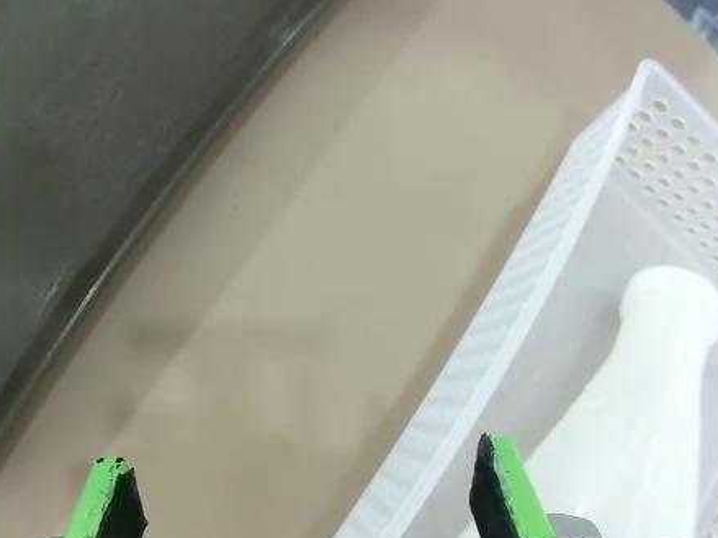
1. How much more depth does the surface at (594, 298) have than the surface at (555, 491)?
84 mm
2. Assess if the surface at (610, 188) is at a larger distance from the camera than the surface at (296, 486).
Yes
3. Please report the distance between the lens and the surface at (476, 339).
237 mm
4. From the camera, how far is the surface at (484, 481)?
126 mm
